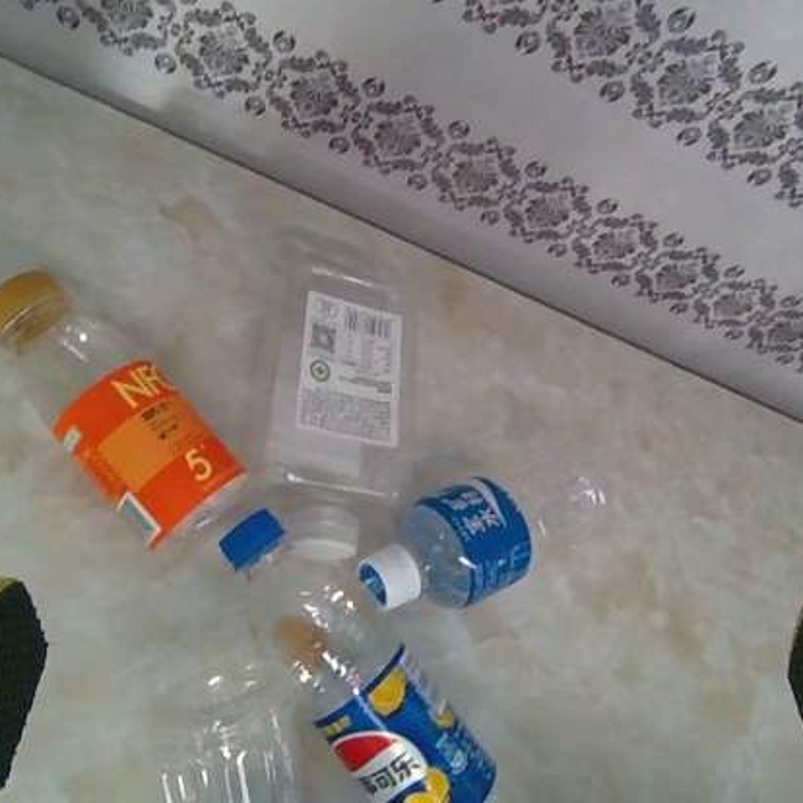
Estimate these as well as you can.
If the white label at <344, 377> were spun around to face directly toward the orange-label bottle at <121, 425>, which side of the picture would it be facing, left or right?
left

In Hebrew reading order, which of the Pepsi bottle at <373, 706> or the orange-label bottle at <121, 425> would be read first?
the Pepsi bottle

